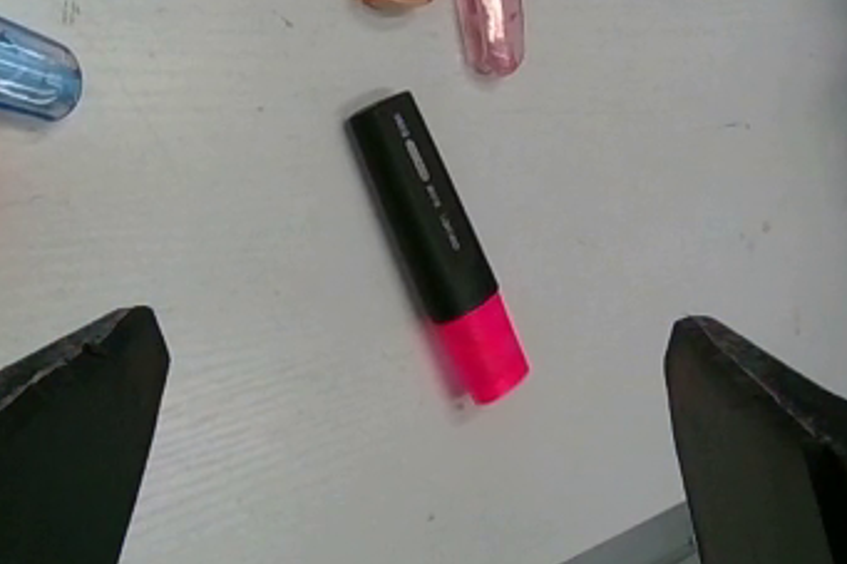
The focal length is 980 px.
What's the grasp width for the pink-and-black highlighter near <435, 244>? Tell me briefly. About 0.027 meters across.
What would a ruler say the pink-and-black highlighter near <435, 244> is, lengthwise? Tell me briefly. About 0.104 meters, I think.
How far into the scene is the pink-and-black highlighter near <435, 244>, counting from the camera? Tell me briefly. 0.312 meters, roughly.
